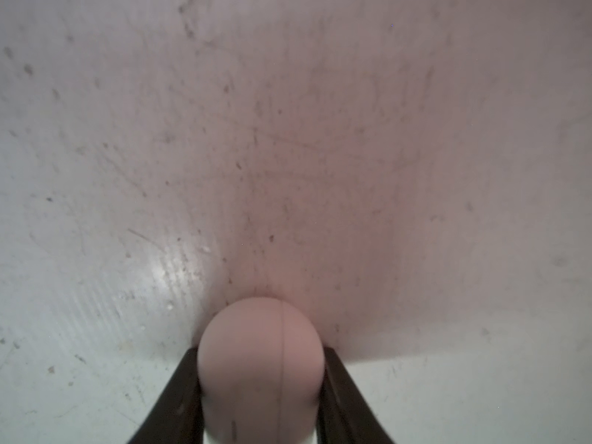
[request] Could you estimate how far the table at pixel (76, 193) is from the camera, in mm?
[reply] 65 millimetres.
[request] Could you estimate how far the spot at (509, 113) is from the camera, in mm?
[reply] 73 millimetres.
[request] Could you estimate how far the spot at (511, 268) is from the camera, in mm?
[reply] 92 millimetres.
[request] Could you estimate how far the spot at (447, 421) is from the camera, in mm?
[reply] 122 millimetres.
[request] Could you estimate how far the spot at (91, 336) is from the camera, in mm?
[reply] 86 millimetres.
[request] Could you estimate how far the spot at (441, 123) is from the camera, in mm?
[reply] 72 millimetres.
